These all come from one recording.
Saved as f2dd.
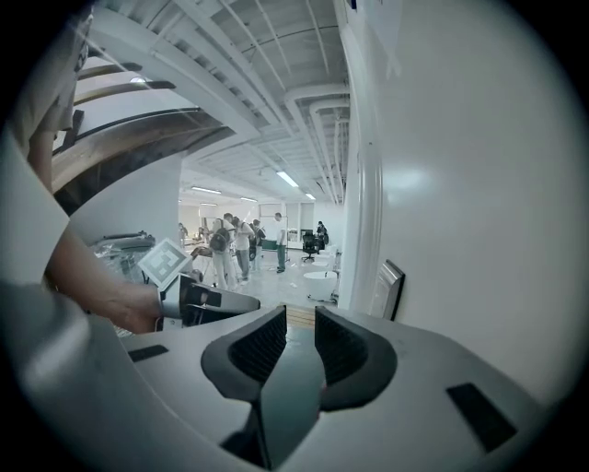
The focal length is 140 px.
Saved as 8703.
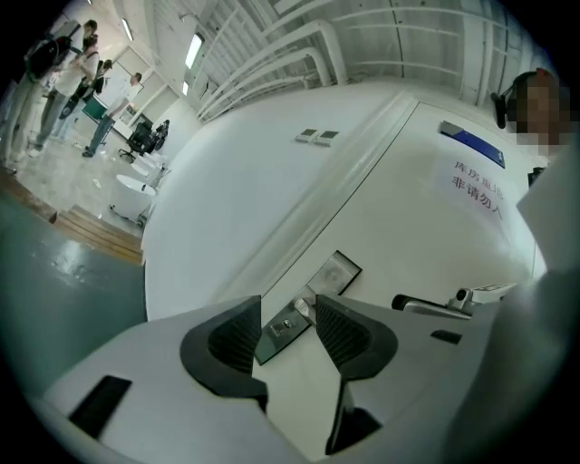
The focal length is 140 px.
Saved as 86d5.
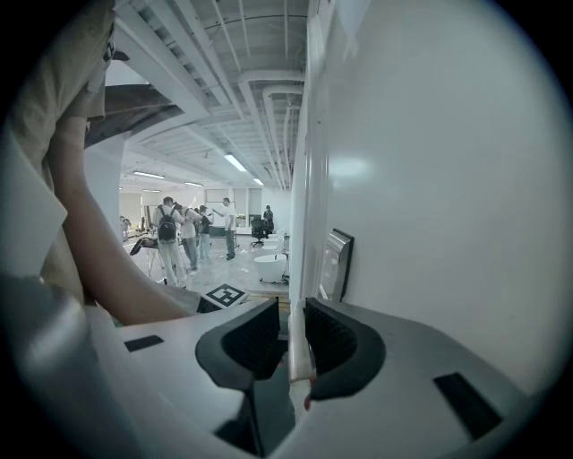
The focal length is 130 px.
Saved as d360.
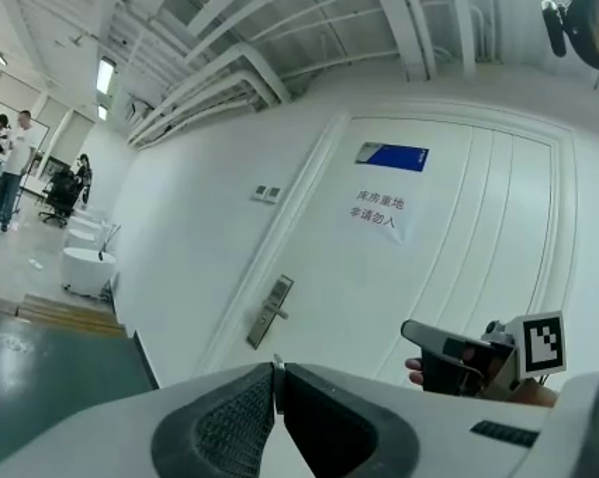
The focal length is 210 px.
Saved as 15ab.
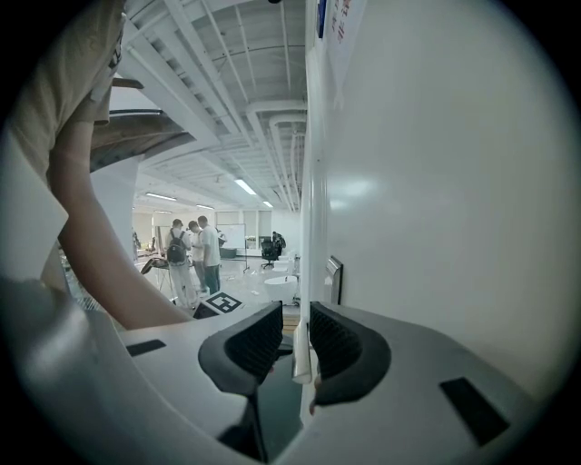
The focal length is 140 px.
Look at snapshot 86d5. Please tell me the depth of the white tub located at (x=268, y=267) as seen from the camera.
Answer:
It's about 2.60 metres away.
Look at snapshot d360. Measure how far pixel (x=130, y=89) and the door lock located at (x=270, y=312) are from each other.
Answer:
I'd say 4.00 metres.
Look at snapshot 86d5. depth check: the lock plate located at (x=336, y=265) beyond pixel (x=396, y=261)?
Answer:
Yes.
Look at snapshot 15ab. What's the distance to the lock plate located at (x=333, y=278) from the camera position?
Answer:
Approximately 0.20 metres.
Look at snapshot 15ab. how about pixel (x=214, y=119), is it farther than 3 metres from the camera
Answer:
No.
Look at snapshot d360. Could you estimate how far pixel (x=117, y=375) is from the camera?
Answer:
About 0.96 metres from the camera.
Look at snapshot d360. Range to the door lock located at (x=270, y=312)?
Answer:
Its depth is about 0.84 metres.
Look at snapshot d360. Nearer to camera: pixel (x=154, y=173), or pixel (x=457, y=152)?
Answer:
Pixel (x=457, y=152) is closer to the camera.
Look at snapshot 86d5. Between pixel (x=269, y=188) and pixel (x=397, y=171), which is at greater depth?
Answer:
The farther one is pixel (x=269, y=188).
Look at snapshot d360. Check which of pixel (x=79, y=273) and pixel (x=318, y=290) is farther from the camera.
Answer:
It would be pixel (x=79, y=273).
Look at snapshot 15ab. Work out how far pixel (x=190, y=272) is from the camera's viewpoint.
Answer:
I'd say 2.28 metres.
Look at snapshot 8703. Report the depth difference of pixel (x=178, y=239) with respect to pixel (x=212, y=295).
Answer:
The gap is 0.31 metres.
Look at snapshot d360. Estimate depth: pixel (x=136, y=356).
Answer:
Approximately 1.24 metres.
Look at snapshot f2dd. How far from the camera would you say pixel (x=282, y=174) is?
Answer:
2.89 metres.
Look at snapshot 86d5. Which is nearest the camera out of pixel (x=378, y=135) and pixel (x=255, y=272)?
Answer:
Pixel (x=378, y=135) sits closer.
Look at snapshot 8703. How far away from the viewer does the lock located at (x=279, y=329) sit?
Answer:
Looks like 0.27 metres.
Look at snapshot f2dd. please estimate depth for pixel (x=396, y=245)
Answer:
0.17 metres or so.
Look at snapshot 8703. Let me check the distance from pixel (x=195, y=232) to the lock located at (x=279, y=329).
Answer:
Somewhere around 0.60 metres.
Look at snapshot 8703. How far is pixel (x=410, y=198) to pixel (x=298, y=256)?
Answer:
Around 0.31 metres, point to point.
